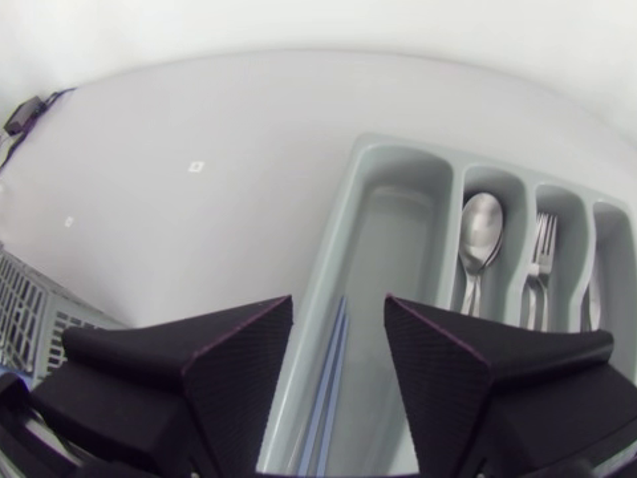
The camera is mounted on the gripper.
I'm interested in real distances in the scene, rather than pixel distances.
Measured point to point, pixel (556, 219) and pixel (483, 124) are 0.16 m apart.
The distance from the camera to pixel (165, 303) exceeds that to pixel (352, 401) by 0.06 m.
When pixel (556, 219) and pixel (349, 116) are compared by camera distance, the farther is pixel (349, 116).
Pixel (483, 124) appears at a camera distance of 0.31 m.
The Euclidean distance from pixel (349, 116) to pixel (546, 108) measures 0.30 m.
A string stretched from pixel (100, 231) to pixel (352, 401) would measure 0.35 m.
